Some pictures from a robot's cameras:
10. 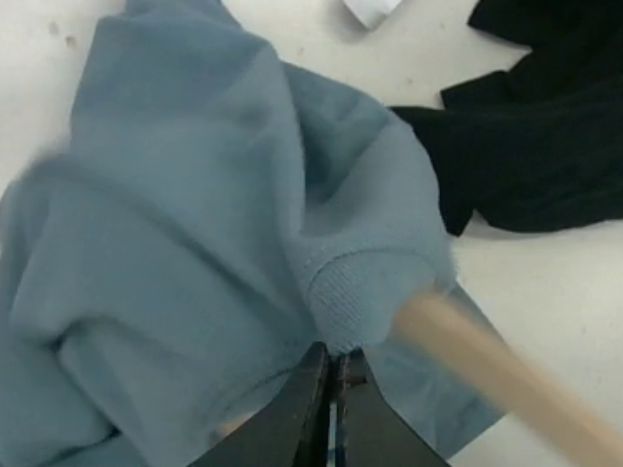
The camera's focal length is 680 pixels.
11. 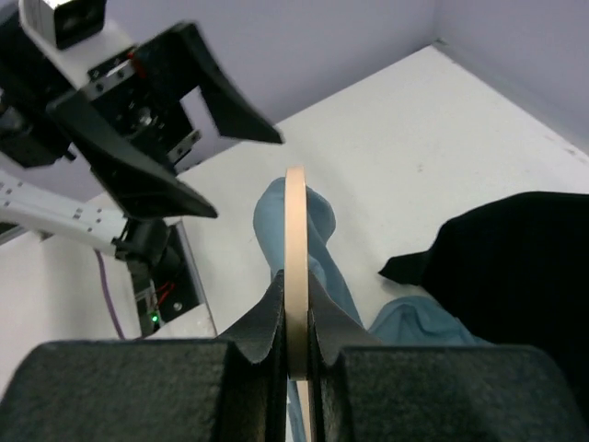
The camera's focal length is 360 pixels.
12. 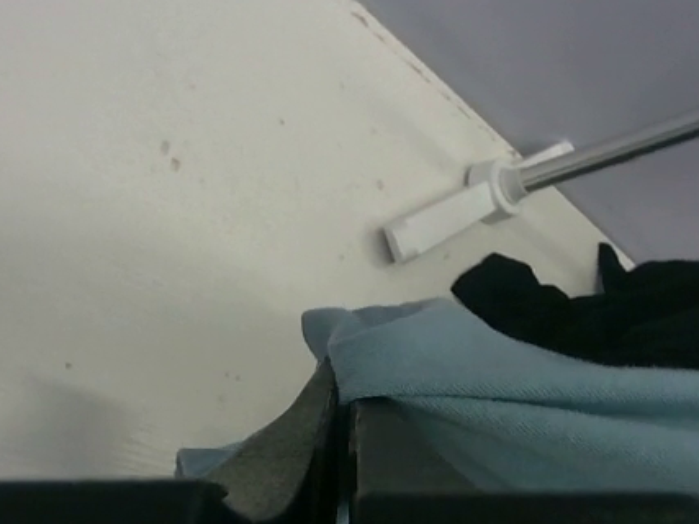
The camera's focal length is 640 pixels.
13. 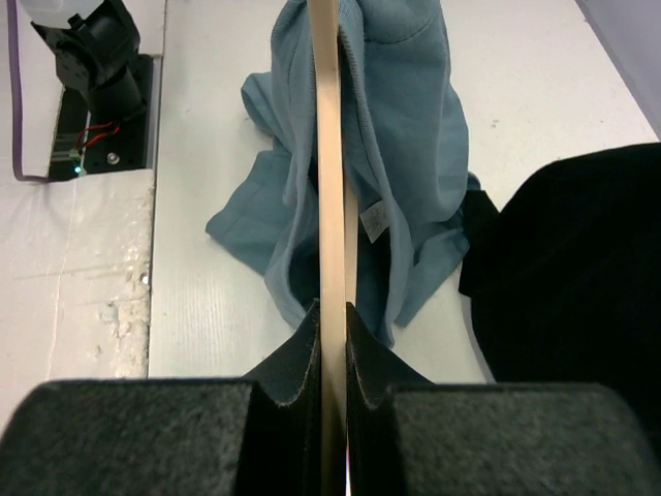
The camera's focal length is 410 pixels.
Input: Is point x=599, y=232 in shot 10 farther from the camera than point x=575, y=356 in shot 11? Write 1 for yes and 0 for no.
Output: 1
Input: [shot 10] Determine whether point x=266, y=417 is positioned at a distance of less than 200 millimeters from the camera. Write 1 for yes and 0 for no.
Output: 1
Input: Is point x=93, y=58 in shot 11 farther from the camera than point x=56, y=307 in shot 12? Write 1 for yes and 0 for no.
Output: 0
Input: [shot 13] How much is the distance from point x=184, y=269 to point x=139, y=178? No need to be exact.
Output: 134 millimeters
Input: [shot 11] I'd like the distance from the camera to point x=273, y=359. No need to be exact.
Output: 65 millimeters
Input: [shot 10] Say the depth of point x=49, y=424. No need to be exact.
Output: 306 millimeters
